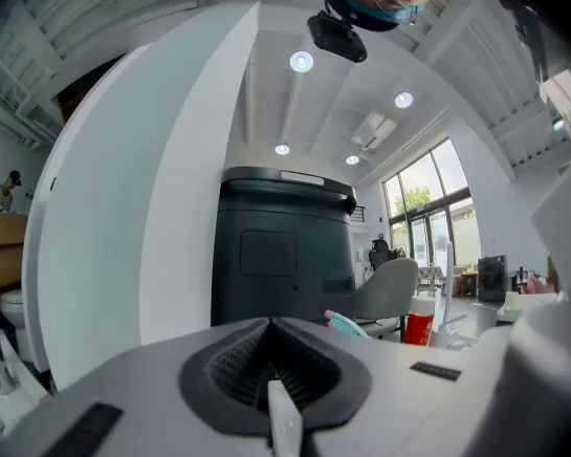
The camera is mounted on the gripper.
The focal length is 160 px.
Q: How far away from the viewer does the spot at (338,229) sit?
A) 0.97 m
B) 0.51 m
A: B
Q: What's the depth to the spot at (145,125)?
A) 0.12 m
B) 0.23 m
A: A
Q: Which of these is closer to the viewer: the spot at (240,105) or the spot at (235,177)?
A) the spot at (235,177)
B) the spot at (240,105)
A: A
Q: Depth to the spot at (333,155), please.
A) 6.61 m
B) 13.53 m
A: A
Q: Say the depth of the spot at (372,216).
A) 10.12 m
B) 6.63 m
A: B
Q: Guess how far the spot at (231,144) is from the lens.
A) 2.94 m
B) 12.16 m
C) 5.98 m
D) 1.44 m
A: C
